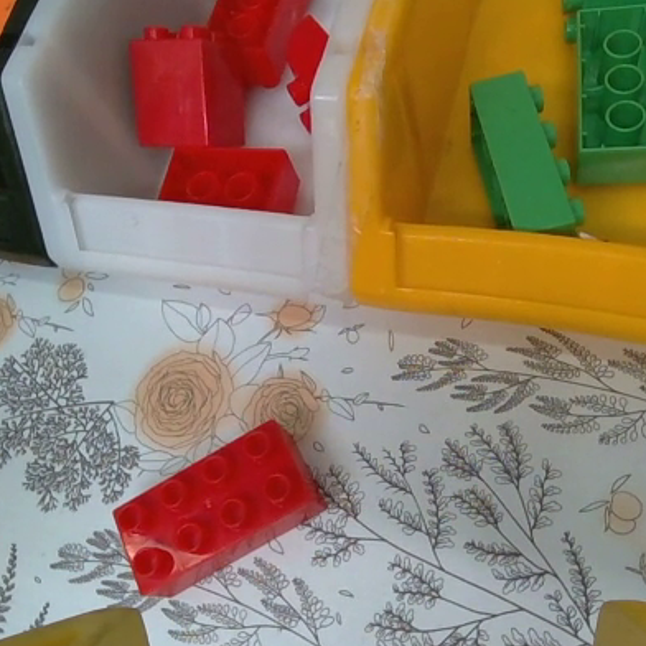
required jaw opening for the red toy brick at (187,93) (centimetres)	4.3
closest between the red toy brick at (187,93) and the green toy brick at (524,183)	green toy brick
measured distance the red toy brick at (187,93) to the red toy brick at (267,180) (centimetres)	4.7
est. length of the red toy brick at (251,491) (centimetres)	6.5
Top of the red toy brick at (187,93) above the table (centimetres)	5.1
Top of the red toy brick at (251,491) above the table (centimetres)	2.3
